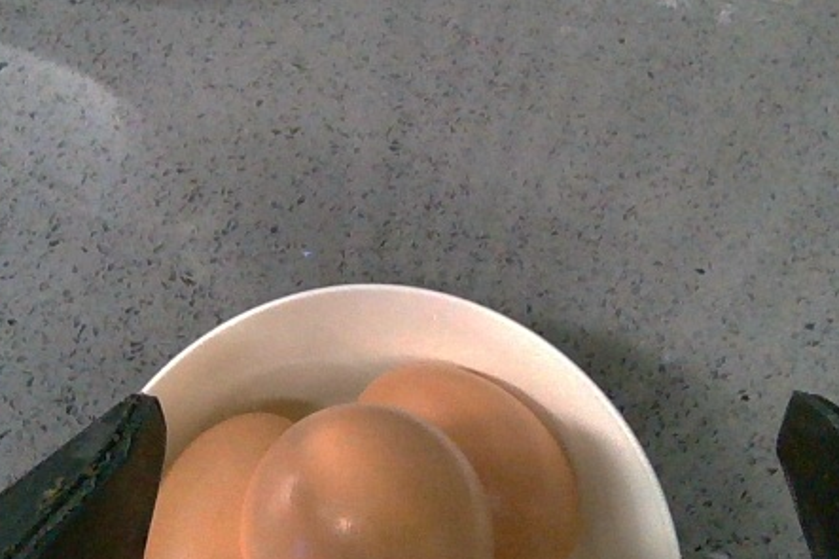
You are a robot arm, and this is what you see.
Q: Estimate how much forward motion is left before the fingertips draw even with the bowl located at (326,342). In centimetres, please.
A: 6.6 centimetres.
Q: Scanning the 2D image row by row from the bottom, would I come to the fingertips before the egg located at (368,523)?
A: No.
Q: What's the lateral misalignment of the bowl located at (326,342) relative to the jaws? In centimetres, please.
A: Left: 2.5 centimetres.
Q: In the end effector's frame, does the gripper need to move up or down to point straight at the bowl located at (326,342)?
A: Down.
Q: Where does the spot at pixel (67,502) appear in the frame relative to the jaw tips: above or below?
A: Below.
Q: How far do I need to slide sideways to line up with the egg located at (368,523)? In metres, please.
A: Left: 0.012 metres.
